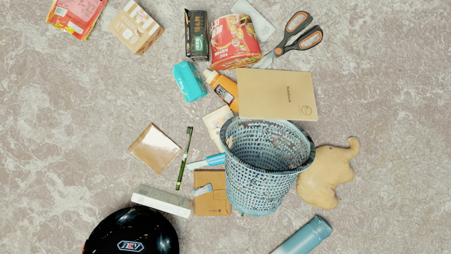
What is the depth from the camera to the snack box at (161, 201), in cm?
87.8
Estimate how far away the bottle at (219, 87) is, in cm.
85.9
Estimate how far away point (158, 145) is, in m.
0.885
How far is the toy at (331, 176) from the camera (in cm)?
88.4
